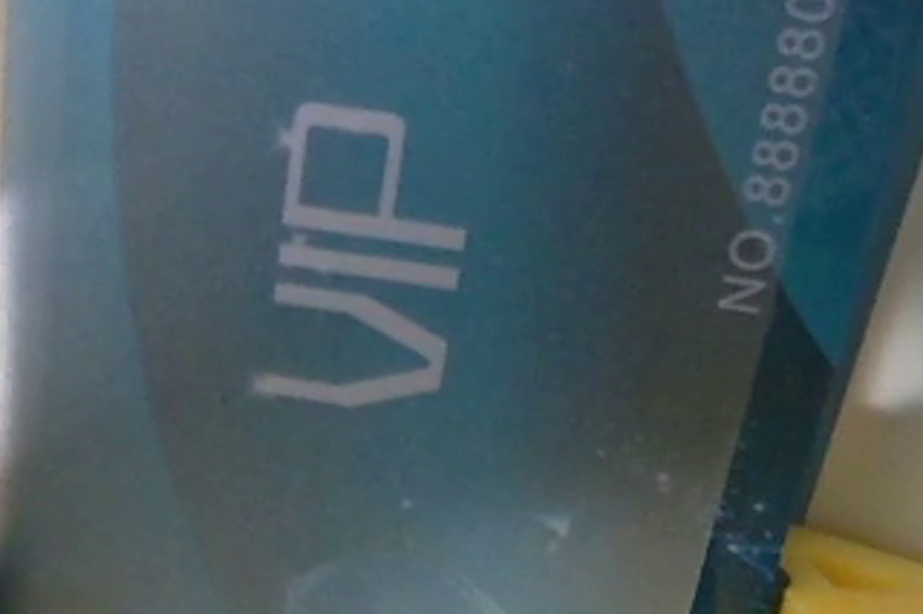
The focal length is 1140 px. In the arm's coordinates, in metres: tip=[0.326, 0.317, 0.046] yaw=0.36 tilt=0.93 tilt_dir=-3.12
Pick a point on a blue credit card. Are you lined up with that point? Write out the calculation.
Blue credit card: pixel (405, 168)
Spot straight below the gripper: (354, 579)
Offset right in the image ≈ 0.015 m
Offset up in the image ≈ 0.038 m
Image right, in the arm's axes = (cos(yaw), sin(yaw)) = (cos(0.36), sin(0.36)) = (0.936, 0.352)
Image up, in the arm's axes = (-sin(yaw), cos(yaw)) = (-0.352, 0.936)
Move = offset right × image right + offset up × image up = 0.015 × (0.936, 0.352) + 0.038 × (-0.352, 0.936) = (0.001, 0.041) m
Target = tip + move = (0.326, 0.317) + (0.001, 0.041) = (0.327, 0.358) m
Distance to move = √(0.001² + 0.041²) = 0.041 m
Lined up (within 0.02 m)? 0.041 ≥ 0.02, so no
